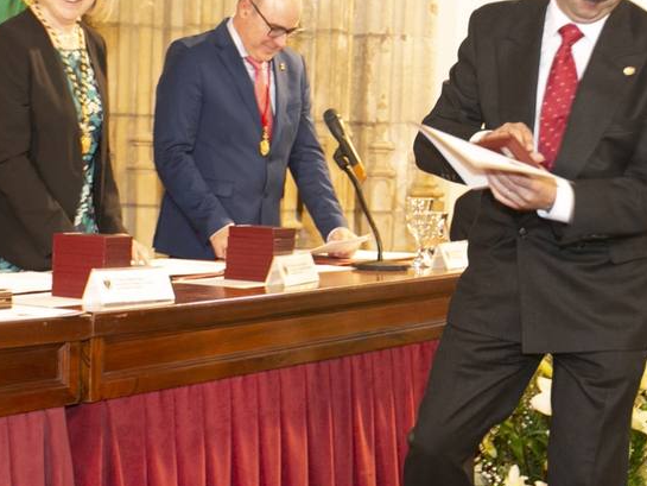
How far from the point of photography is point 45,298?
2.49 metres

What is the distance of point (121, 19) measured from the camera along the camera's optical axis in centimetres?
494

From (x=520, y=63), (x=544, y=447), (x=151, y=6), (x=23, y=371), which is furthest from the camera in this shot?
(x=151, y=6)

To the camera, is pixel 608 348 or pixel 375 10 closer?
pixel 608 348

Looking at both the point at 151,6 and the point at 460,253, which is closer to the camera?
the point at 460,253

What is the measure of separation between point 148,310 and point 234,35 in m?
1.30

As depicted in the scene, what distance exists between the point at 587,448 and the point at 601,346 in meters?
0.21

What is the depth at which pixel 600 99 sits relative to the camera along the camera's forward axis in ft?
8.35

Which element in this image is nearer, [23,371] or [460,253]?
[23,371]

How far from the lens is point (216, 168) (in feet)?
11.6

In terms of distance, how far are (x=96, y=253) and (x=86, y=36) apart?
2.99 feet

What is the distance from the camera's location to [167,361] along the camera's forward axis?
8.24ft

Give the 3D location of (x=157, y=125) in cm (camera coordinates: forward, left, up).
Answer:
(356, 43, 30)

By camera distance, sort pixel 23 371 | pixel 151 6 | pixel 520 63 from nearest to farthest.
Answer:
1. pixel 23 371
2. pixel 520 63
3. pixel 151 6

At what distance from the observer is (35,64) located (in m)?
2.98

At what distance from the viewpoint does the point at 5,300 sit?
2.29 m

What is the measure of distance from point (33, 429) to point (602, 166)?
113 centimetres

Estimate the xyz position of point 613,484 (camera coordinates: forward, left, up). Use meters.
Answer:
(2.62, -0.54, -0.45)

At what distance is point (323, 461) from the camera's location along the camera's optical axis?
9.86 ft

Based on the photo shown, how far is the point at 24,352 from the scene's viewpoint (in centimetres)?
221

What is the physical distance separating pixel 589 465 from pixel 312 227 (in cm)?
308

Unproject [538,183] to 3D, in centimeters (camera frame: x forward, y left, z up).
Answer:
(238, -37, 10)

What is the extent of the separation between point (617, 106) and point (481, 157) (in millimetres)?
361
